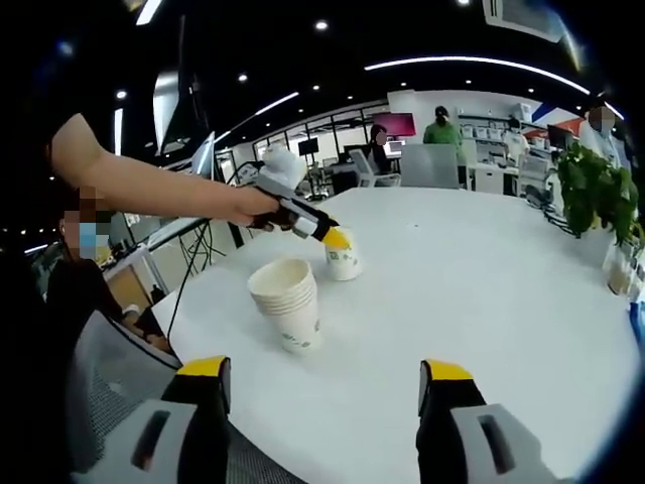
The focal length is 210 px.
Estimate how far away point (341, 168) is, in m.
4.099
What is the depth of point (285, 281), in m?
0.257
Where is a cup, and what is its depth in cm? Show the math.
Pixel: (346, 266)
Edge pixels: (327, 256), (356, 251)
Span in pixels = √((356 - 327)² + (256 - 251)²) = 29 px
Physical span ≈ 5.5 cm
Distance from the camera = focal length · physical span / span in pixels = 210 · 5.5 / 29 = 39.8 cm
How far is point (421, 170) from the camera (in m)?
1.375
